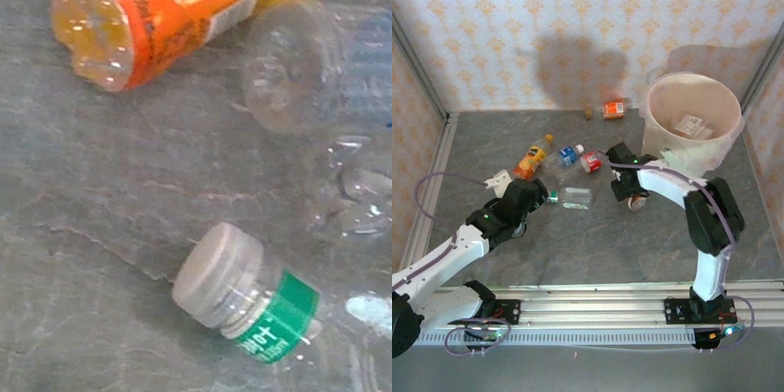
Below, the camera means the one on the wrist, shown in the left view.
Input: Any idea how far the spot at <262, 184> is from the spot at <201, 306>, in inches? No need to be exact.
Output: Roughly 4 inches
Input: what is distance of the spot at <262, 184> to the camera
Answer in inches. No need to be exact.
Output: Roughly 12 inches
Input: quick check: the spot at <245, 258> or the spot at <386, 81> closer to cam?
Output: The spot at <245, 258>
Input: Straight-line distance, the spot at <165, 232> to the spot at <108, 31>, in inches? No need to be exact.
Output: Roughly 4 inches
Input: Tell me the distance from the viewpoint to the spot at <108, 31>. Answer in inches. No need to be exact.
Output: Roughly 9 inches
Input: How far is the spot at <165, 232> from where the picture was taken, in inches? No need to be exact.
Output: Roughly 10 inches
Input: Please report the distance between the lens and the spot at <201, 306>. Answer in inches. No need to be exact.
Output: Roughly 9 inches
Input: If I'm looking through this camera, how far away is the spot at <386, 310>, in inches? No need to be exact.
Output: Roughly 9 inches
